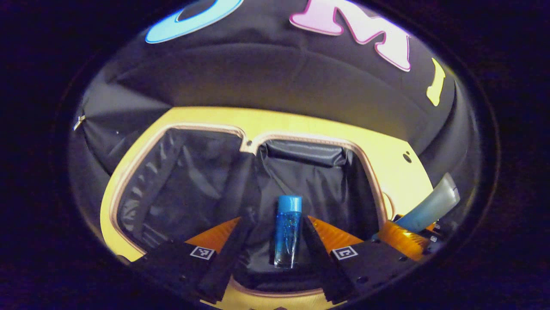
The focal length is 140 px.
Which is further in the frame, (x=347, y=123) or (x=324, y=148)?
(x=347, y=123)

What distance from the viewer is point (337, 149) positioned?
268 mm

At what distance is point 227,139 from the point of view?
270 mm

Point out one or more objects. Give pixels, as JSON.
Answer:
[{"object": "blue bottle", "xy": [286, 230]}, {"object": "open black-lined suitcase", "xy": [181, 181]}]

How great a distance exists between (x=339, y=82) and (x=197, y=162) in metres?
0.399

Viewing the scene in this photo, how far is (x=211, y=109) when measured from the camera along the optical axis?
16.07 inches

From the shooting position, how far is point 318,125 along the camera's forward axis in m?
0.395

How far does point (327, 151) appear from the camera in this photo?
0.267m

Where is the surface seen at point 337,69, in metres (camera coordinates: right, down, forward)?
(0.156, -0.246, 0.241)

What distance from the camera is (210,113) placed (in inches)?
15.76

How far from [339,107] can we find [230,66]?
1.085 ft

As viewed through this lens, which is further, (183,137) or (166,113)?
(166,113)

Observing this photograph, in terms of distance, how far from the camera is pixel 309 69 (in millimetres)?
256

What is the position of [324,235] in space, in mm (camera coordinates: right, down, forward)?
(44, 76, 96)

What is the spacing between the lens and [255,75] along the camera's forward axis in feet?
0.932

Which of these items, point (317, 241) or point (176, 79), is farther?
point (176, 79)

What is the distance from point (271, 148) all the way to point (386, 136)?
1.637ft

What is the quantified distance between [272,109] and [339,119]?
8.77 inches
